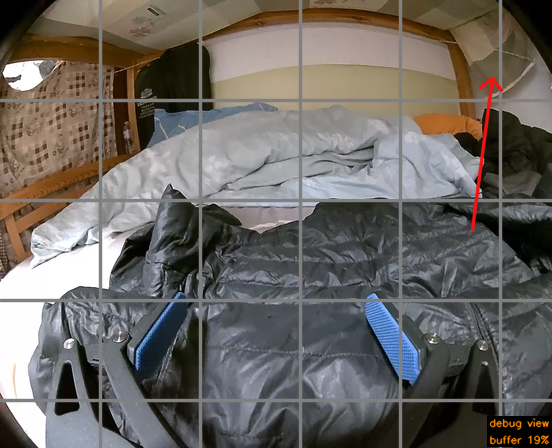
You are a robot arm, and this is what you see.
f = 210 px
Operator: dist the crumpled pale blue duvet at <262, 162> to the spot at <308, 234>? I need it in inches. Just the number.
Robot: 14.5
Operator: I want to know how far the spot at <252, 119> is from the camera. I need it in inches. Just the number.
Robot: 26.9
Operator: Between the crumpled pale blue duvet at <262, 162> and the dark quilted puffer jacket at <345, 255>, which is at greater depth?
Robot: crumpled pale blue duvet
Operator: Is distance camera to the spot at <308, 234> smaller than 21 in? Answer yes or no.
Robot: yes
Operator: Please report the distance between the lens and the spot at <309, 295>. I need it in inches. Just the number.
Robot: 6.9
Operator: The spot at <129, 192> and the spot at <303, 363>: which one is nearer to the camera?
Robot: spot at <303, 363>
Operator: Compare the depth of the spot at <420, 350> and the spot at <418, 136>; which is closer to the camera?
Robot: spot at <420, 350>
